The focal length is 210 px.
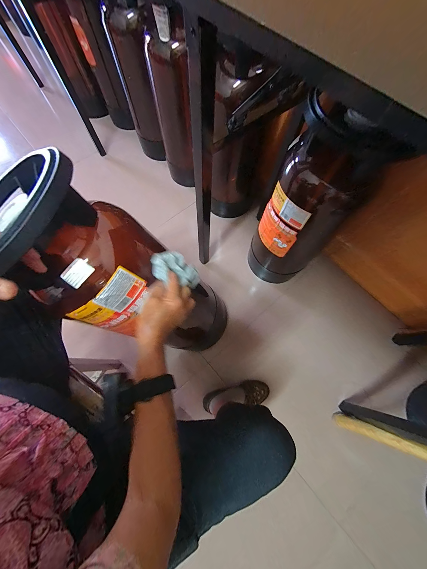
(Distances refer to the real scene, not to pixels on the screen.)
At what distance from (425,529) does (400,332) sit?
0.568 meters

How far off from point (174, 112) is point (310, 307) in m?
0.937

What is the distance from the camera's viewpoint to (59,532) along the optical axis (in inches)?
7.42

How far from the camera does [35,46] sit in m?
1.368

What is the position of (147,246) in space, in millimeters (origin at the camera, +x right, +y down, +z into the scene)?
(-135, -79, 430)

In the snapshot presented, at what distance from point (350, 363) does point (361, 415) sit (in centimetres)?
21.0

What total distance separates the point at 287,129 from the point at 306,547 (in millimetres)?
1303

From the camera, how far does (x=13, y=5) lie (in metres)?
1.237

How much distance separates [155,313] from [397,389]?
90.6 centimetres

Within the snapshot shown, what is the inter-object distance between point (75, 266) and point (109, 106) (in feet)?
4.025

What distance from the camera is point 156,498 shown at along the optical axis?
232 mm

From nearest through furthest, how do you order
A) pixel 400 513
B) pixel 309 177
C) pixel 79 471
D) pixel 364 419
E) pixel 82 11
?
pixel 79 471
pixel 309 177
pixel 364 419
pixel 400 513
pixel 82 11

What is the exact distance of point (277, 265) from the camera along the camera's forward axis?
79.7 centimetres

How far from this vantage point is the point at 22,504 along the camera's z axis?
0.598 feet

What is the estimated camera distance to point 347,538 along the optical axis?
0.585 m

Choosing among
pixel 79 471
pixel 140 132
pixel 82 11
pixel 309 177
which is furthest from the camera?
pixel 140 132

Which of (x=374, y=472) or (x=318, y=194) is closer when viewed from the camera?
(x=318, y=194)

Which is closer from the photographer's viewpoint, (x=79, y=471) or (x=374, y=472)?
(x=79, y=471)

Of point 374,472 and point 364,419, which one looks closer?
point 364,419

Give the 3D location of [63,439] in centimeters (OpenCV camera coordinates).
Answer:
(-18.9, 19.5, 26.2)

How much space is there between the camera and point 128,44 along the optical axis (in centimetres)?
73.8

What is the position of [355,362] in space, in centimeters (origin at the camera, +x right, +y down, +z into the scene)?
(53.2, 29.3, 78.5)

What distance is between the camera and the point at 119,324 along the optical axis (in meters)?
0.400
